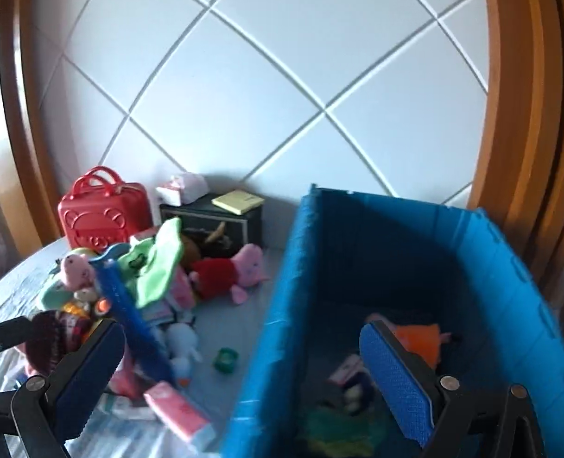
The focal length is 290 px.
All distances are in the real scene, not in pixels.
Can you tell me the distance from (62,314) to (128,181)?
0.557m

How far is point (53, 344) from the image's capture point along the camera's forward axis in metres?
0.380

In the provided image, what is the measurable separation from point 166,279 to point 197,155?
1.429 ft

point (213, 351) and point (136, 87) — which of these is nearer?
point (213, 351)

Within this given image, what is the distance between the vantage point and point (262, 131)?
73.8cm

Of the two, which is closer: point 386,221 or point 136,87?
point 386,221

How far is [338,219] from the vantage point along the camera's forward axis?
60.5 cm

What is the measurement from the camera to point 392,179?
742mm

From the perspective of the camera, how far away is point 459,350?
18.66 inches

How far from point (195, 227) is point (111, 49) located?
0.640 meters

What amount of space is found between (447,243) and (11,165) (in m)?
1.471

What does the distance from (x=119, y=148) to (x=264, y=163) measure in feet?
1.627

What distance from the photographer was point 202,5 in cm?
57.0

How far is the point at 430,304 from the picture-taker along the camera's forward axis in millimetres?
650

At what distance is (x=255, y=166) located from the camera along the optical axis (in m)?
0.792

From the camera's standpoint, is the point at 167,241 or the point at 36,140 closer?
the point at 167,241

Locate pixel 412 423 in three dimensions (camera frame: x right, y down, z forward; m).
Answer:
(0.043, 0.059, 0.068)

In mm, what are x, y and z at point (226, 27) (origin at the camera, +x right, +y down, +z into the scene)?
(-125, -528, 601)

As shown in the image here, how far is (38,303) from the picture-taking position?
1.539 feet

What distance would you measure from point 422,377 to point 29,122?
3.996ft

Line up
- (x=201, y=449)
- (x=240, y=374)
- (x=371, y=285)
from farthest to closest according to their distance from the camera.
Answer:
(x=371, y=285) > (x=240, y=374) > (x=201, y=449)

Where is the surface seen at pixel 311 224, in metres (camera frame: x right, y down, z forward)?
(0.046, -0.006, 0.440)

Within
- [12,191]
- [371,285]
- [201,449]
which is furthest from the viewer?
[12,191]
